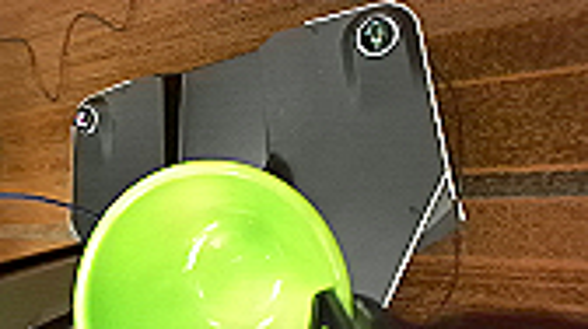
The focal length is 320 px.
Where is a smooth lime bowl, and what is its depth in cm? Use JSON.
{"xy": [246, 243], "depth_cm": 15.9}
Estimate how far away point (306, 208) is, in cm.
15.3
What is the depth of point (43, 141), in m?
1.114
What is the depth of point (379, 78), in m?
0.417
